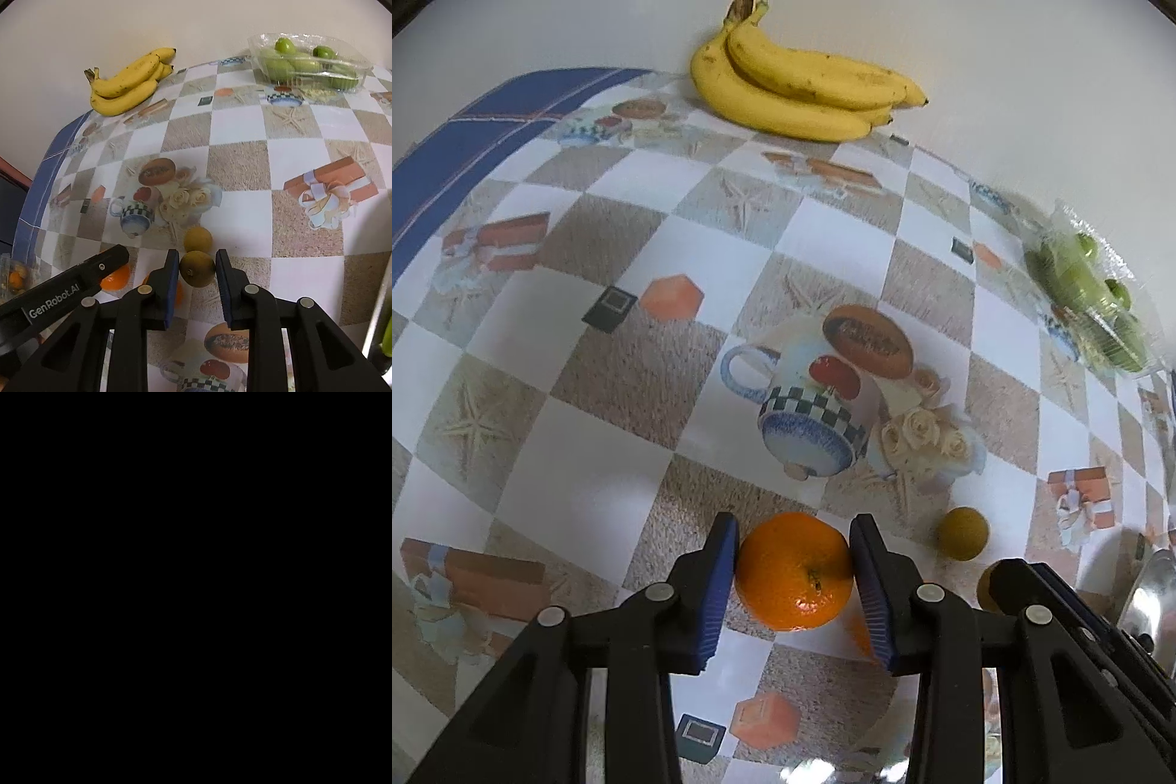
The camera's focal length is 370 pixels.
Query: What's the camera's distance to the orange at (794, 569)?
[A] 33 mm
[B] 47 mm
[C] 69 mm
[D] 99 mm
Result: D
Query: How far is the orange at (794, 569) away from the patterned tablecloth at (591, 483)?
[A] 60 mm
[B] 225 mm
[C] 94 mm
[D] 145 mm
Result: C
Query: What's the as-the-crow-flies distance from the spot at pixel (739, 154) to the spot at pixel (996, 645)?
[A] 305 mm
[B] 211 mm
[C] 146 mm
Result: A
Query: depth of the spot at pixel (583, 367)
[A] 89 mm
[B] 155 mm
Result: B
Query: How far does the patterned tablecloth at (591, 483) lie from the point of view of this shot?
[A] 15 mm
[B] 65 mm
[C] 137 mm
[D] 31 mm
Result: C
